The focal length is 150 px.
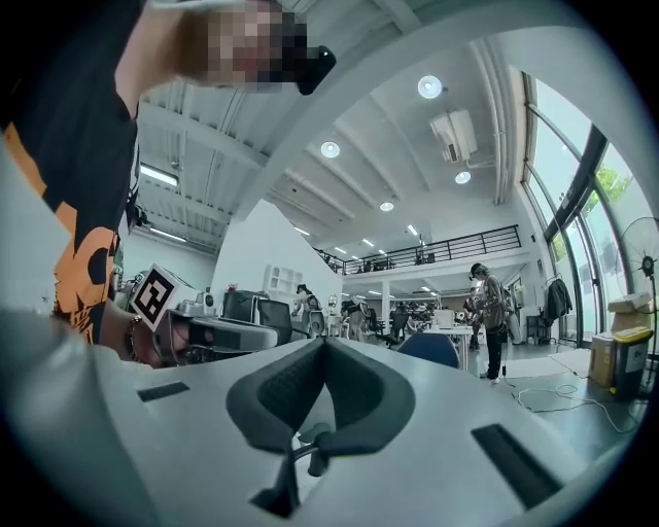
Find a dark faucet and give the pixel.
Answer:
[308, 449]

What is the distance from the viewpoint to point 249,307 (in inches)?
85.97

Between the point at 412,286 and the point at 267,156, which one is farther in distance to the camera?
the point at 412,286

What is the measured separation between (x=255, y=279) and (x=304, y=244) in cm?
204.4

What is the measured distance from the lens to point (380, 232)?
7750 mm

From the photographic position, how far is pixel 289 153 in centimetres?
139.2

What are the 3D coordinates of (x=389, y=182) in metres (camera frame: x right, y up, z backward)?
(2.522, 3.211, -5.719)

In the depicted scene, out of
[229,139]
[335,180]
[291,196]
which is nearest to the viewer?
[229,139]

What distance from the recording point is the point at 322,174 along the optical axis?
586.0cm

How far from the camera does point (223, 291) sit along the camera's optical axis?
2460mm

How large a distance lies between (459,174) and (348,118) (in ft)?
12.412

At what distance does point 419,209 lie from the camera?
623.8cm

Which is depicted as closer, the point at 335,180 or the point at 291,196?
the point at 335,180

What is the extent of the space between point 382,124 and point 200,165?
4.813 metres

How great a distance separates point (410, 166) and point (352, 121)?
268.9 centimetres

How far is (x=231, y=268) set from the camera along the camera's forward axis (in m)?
2.665

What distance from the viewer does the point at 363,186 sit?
633.2cm

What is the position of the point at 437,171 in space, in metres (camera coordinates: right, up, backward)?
(4.057, 3.343, -4.604)
